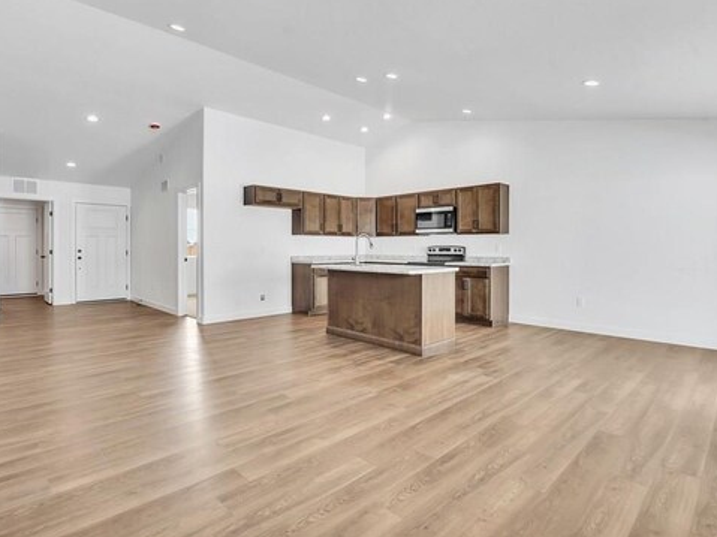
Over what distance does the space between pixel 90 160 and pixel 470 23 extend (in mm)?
7323

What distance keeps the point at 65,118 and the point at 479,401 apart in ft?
22.1

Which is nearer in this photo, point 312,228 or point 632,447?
point 632,447

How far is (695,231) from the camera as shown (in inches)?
189

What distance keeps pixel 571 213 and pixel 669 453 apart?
4.02 meters

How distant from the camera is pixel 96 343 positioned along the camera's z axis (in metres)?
5.39

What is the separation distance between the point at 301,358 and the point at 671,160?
4835 millimetres

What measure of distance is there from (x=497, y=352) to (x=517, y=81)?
2844 mm

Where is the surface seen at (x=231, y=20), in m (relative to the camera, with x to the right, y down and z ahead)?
(-1.08, -2.12, 3.66)

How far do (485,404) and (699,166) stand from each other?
397 cm

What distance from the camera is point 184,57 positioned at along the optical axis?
16.2 ft

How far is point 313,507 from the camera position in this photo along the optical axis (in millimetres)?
2006

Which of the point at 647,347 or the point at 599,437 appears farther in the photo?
the point at 647,347

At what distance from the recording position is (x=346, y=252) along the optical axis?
27.8 ft

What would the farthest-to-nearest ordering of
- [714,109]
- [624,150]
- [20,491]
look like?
[624,150] → [714,109] → [20,491]

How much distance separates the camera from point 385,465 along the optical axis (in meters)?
2.36

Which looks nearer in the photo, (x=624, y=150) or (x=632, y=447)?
(x=632, y=447)

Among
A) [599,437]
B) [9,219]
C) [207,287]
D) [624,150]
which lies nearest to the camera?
[599,437]

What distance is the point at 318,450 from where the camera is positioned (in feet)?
8.34

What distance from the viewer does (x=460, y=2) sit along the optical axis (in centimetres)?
279

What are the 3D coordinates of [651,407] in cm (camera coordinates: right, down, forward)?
(216, 102, 314)

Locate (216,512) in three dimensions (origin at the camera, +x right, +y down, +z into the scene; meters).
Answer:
(-0.62, 1.07, 1.99)

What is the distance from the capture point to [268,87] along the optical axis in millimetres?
5793
